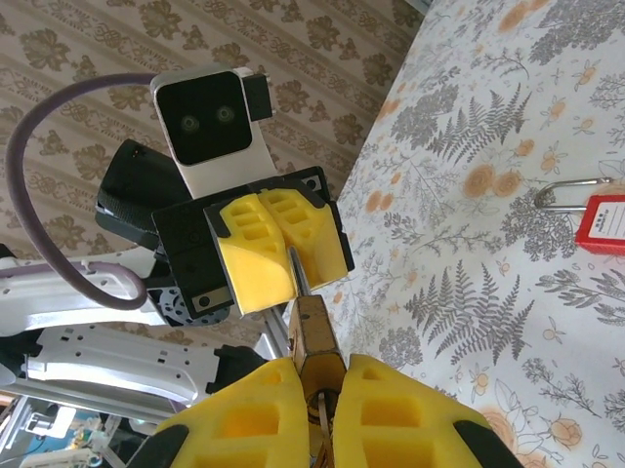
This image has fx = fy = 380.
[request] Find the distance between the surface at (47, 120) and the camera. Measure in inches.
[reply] 25.6 in
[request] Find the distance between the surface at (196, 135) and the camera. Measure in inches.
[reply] 7.4 in
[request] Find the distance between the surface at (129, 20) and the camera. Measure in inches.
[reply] 26.0 in
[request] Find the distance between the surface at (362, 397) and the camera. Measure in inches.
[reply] 2.8 in
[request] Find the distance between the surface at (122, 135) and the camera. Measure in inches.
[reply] 27.2 in
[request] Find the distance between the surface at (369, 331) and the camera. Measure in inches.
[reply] 18.9 in
